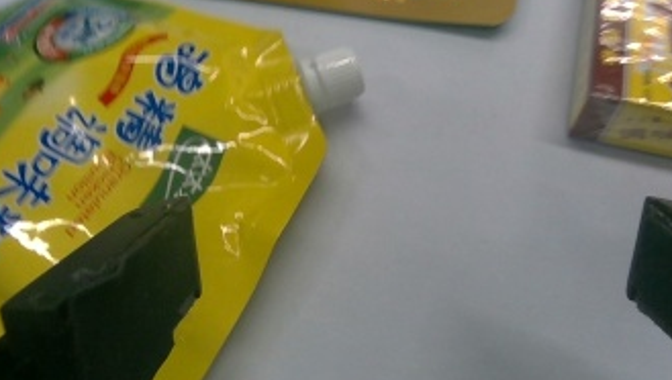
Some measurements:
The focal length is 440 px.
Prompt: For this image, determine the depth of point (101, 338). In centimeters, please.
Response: 6.3

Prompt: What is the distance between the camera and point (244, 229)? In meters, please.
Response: 0.148

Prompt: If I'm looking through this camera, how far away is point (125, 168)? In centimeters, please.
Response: 16.0

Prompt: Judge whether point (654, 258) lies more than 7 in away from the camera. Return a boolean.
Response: false

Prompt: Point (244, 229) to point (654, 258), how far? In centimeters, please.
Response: 11.3

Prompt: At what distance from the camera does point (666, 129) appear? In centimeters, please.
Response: 14.2

